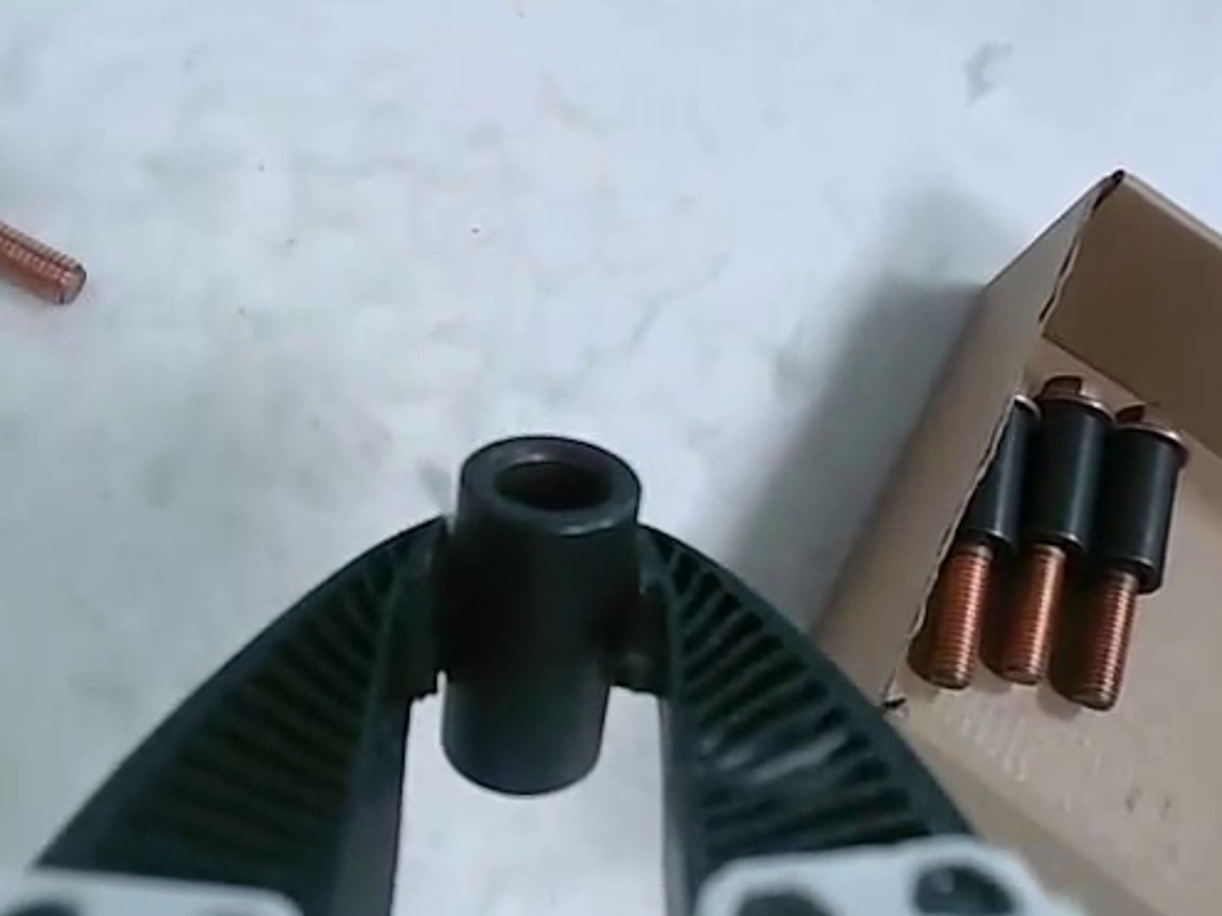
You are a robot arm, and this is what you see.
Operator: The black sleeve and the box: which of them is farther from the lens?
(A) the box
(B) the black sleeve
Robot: A
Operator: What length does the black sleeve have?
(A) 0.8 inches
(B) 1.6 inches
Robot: B
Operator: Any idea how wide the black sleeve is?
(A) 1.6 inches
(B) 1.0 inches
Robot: B
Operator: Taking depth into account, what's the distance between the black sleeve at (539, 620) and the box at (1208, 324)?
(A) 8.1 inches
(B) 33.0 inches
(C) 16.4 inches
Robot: A
